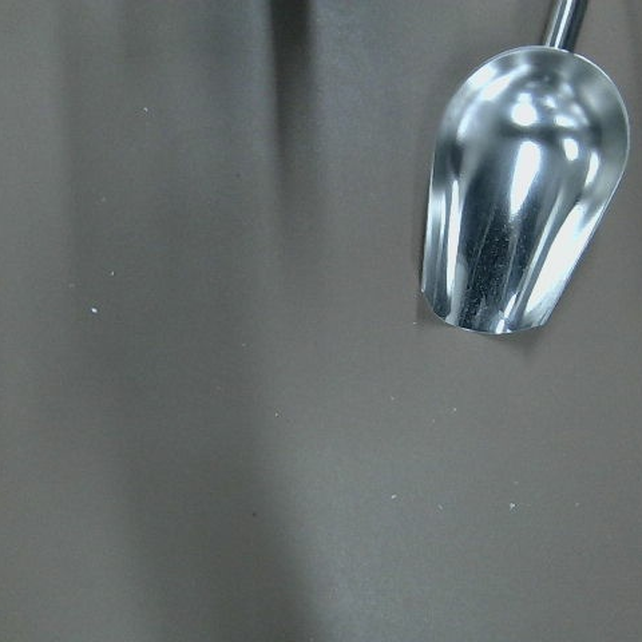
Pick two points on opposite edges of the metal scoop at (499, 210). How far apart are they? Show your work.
Physical size ≈ 15.0 cm
Edge pixels: (444, 322), (578, 55)
Apparent size = √((578 - 444)² + (322 - 55)²) = 299 px
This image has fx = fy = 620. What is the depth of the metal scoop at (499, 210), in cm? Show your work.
Distance = focal length · physical size / apparent size = 620 · 15.0 / 299 = 31.1 cm
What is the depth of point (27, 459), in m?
0.35
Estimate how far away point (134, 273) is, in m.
0.35
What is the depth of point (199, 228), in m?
0.35
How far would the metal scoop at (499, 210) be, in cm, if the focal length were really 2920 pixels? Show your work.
Distance = focal length · physical size / apparent size = 2920 · 15.0 / 299 = 146.5 cm
